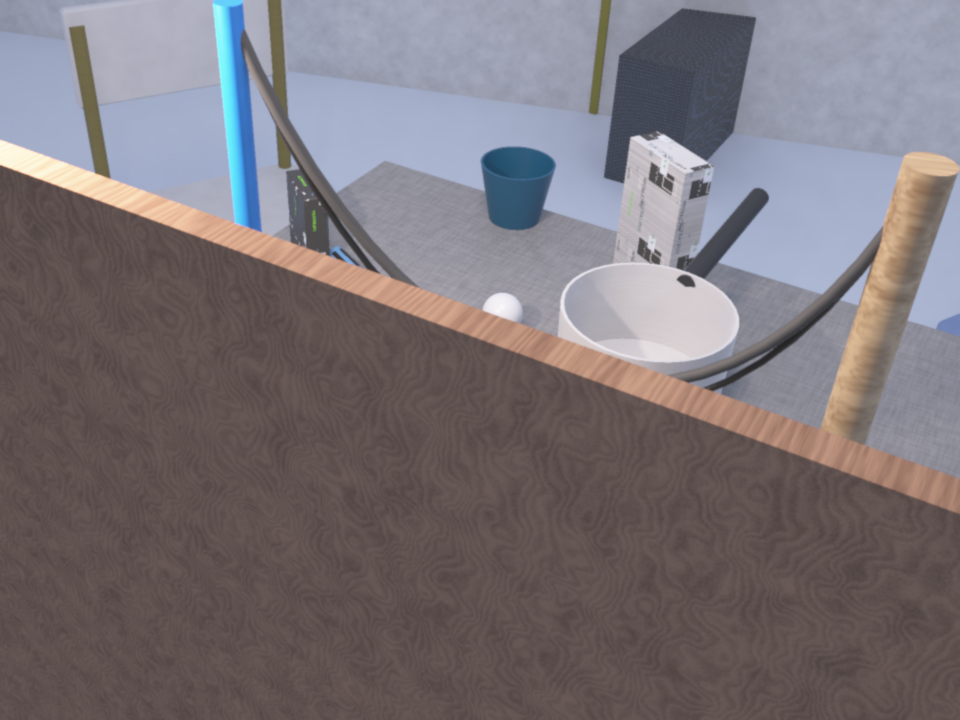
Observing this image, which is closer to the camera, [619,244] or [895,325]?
[895,325]

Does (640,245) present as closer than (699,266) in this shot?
No

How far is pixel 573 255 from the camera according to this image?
1288 millimetres

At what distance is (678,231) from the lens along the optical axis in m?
1.152

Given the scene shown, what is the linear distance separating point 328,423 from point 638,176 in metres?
0.722

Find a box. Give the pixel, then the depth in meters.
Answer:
(306,215), 1.184 meters

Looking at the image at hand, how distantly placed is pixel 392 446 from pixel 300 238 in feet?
2.424

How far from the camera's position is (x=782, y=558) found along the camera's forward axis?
1.448 feet

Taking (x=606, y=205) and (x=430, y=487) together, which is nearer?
(x=430, y=487)

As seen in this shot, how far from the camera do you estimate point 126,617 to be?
0.771 meters

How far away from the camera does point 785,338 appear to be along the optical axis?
65.3 cm

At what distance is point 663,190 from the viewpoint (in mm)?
1148

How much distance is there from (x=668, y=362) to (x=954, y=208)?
8.933 feet

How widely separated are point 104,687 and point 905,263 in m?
0.670

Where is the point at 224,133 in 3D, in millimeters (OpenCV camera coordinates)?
(-828, -734, 3492)

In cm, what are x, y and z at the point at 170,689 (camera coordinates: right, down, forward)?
(-22.9, 24.3, 79.6)

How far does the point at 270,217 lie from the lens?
214.0cm

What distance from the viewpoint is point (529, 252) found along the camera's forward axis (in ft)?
4.229
